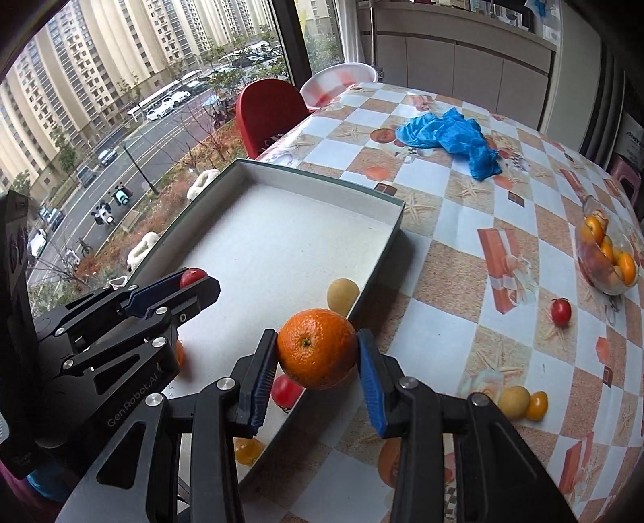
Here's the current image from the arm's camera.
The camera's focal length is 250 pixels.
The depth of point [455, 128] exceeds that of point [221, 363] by 7.7 centimetres.
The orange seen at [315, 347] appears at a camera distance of 9.9 centimetres.
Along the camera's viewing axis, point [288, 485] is 13.0 centimetres out.
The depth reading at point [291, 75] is 96.1 centimetres.
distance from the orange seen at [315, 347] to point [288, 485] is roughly 12.7 centimetres
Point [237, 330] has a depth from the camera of 19.5 centimetres.
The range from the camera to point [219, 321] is 20.2 centimetres.
